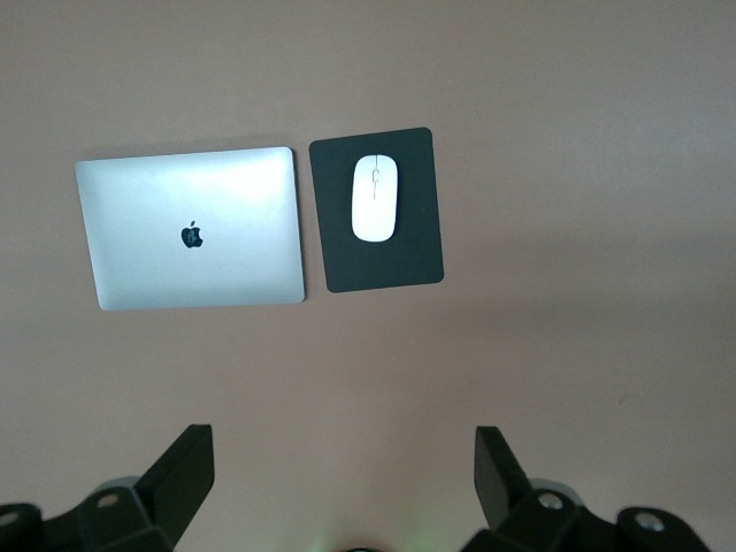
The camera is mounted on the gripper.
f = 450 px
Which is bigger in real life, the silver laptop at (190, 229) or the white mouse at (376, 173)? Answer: The silver laptop.
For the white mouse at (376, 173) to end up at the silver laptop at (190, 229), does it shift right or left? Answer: Left.
